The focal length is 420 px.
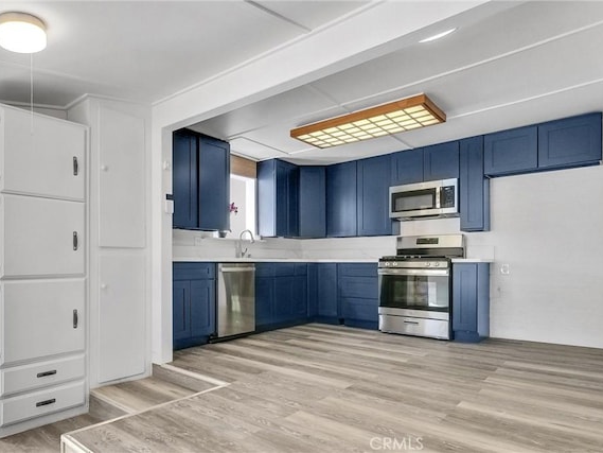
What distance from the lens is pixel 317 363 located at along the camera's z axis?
3.51 metres

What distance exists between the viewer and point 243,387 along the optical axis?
2.88 meters

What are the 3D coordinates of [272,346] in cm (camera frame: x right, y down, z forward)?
(-28, 119, 421)

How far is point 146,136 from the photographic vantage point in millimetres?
3594

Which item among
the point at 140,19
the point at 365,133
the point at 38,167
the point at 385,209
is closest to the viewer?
the point at 140,19

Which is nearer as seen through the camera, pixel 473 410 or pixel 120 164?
pixel 473 410

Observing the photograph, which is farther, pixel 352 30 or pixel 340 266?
pixel 340 266

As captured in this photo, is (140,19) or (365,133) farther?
(365,133)

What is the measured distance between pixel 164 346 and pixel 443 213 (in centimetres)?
328

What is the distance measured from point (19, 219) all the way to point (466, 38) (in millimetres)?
3029

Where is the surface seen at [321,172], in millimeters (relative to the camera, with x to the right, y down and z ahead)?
(291, -772, 6046)

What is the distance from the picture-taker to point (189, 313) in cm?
408

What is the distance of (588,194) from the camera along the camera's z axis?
4.16 meters

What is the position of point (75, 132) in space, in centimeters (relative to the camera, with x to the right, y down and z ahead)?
(-164, -68, 311)

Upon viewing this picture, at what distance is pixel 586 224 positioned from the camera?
415 cm

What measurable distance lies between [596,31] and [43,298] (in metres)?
3.84

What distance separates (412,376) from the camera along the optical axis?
309 centimetres

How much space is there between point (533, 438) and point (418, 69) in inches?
91.9

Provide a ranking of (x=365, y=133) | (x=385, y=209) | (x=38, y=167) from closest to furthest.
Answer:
(x=38, y=167), (x=365, y=133), (x=385, y=209)

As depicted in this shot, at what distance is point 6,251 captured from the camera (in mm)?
2711

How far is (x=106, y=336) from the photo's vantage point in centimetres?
323

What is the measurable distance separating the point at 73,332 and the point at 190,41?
6.98 ft

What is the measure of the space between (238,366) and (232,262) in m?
1.36
